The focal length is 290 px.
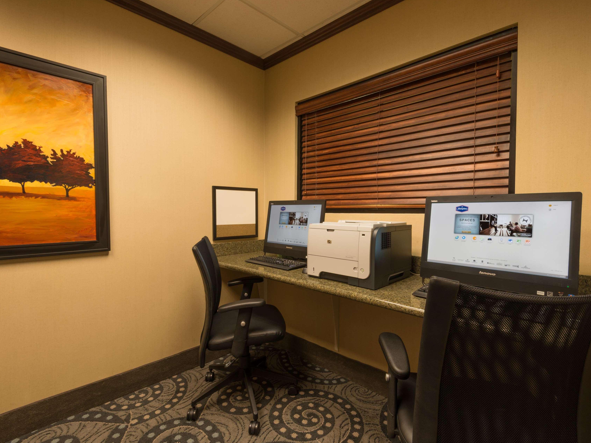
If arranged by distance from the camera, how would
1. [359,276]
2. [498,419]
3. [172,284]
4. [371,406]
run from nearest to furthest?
[498,419] < [359,276] < [371,406] < [172,284]

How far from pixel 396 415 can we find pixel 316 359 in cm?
144

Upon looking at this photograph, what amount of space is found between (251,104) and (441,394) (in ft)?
8.63

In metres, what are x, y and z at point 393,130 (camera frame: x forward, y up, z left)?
(2.00, 0.63, -0.69)

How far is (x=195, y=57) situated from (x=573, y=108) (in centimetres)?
245

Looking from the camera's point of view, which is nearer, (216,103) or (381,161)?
(381,161)

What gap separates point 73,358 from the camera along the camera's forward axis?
1.78m

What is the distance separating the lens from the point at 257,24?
7.22ft

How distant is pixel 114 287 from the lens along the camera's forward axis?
1936 mm

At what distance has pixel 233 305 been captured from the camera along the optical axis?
5.13 ft

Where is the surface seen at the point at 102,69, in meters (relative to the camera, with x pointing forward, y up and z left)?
(1.87, 0.98, 1.24)

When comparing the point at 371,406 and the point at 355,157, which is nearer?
the point at 371,406

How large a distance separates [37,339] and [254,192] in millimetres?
1806

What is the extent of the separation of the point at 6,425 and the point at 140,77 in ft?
7.23

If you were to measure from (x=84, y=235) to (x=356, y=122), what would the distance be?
201 centimetres

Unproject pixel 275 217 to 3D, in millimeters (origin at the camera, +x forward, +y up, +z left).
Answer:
(2399, 32, 166)

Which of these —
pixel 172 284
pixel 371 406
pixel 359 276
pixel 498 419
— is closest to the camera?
pixel 498 419

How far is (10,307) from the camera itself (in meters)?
1.60

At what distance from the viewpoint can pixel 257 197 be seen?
9.11 ft

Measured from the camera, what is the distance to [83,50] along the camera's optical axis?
1797mm

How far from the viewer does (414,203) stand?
1.91m

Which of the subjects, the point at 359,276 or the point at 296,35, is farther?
the point at 296,35

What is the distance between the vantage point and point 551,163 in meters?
1.39
